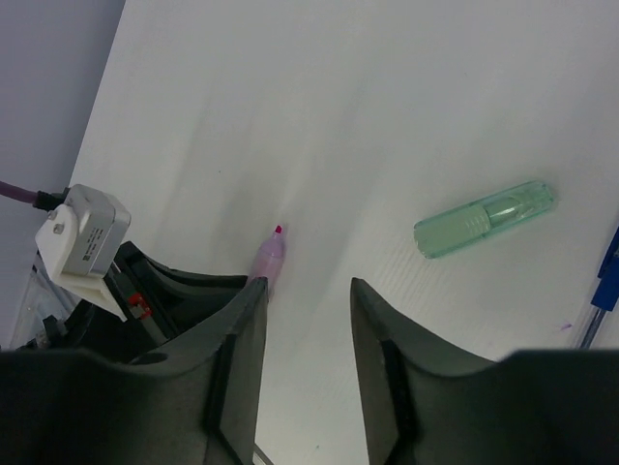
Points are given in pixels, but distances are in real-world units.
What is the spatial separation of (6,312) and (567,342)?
791 millimetres

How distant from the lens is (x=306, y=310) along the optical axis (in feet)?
1.05

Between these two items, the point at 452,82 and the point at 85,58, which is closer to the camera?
the point at 452,82

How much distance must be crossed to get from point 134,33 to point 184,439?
57.3 centimetres

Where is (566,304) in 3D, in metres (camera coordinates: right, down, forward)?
(0.148, 0.040, 0.220)

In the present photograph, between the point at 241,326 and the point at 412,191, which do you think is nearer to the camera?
the point at 241,326

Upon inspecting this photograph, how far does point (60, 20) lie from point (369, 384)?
2.062 ft

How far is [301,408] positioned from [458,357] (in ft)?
0.91

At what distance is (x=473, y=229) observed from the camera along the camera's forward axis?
24.3 centimetres

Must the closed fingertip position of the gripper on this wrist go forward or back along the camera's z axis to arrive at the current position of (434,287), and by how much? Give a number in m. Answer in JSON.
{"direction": "forward", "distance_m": 0.113}

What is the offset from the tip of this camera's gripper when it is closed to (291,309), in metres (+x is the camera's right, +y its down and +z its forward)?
(-0.017, 0.044, 0.180)

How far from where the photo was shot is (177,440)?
57 millimetres

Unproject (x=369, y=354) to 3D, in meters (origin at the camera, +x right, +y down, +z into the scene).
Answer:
(0.014, 0.029, 0.095)

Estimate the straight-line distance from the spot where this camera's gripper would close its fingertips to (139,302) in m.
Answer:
0.14

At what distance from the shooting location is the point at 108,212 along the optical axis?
0.21 m

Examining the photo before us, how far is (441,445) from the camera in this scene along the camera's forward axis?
2.11 inches

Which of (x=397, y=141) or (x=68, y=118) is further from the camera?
(x=68, y=118)

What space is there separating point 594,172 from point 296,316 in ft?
0.76

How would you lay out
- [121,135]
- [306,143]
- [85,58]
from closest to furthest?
[306,143]
[121,135]
[85,58]

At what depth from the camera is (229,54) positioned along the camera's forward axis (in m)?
0.39

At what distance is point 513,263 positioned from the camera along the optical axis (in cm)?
23.6

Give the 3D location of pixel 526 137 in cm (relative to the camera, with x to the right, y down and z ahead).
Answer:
(13.4, -6.2, 23.6)

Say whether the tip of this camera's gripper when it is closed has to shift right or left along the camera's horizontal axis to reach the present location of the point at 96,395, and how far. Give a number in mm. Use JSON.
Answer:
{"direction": "left", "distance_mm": 20}

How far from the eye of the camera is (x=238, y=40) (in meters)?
0.39

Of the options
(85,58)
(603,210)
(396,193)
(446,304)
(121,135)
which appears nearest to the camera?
(603,210)

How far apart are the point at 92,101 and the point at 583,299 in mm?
660

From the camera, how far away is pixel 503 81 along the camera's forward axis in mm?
245
